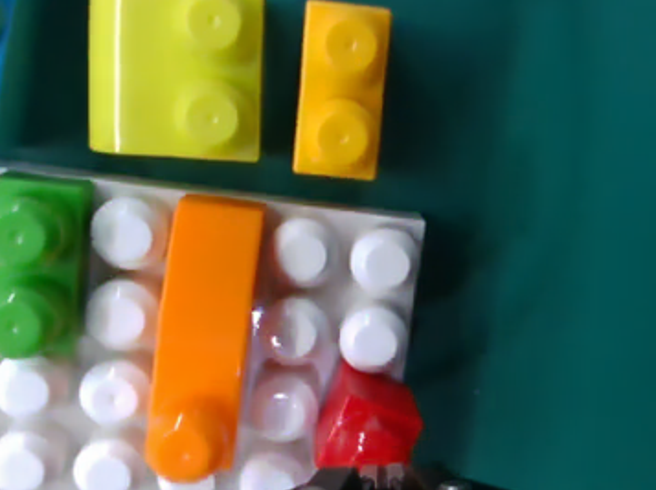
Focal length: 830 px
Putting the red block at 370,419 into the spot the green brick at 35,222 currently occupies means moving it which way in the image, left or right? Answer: Left
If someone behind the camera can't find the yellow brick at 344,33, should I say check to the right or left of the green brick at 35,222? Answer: Right
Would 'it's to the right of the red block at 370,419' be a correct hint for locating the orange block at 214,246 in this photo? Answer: No
